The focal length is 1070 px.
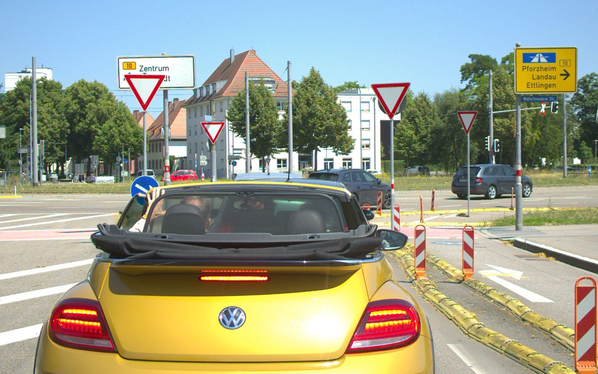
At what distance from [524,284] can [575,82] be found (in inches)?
481

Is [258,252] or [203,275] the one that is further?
[258,252]

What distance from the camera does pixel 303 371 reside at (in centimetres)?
434

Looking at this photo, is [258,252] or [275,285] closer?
[275,285]

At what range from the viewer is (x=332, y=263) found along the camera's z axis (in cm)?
485

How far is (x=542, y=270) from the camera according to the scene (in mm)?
16545

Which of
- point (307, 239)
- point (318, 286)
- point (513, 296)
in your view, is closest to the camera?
point (318, 286)

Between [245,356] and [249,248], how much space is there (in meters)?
0.67

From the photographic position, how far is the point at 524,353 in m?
8.74

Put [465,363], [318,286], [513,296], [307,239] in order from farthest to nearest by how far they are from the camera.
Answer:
[513,296], [465,363], [307,239], [318,286]

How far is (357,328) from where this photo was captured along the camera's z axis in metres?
4.46

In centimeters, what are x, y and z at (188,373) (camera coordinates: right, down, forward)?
(-45, 75, 432)

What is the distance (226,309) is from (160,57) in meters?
21.5

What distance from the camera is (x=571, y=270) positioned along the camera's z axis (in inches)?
651

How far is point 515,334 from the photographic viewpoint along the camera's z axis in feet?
32.8

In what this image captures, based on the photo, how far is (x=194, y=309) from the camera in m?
4.49

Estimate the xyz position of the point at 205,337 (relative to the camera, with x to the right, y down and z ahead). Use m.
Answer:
(-0.38, 0.61, 4.35)

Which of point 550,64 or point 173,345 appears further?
point 550,64

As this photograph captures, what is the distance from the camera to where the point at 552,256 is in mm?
19175

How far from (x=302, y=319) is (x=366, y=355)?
0.31m

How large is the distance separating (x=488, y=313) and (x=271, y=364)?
24.8 ft

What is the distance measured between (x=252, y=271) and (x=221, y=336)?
39 centimetres

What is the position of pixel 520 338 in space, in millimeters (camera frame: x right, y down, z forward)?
(2031, 1376, 9810)
